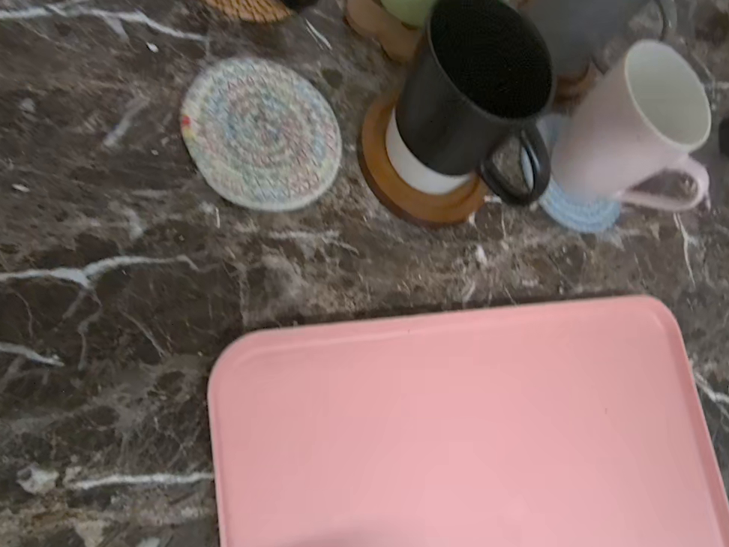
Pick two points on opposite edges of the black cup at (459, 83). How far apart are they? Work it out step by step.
Real span ≈ 8.7 cm
Edges: (411, 66), (542, 112)
Span in the image = √((542 - 411)² + (112 - 66)²) = 139 px
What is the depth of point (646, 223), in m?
0.477
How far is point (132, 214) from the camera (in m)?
0.302
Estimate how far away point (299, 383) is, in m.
0.311
